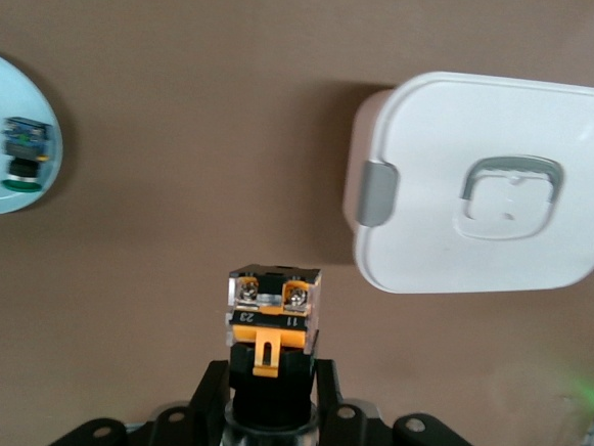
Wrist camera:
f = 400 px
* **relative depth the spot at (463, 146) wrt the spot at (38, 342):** -14.9 cm
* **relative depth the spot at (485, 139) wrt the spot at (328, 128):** -12.2 cm
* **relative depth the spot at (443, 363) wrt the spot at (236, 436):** 59.1 cm
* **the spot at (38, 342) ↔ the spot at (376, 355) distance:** 52.0 cm
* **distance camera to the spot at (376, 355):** 67.9 cm
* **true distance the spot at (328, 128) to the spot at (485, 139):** 19.5 cm
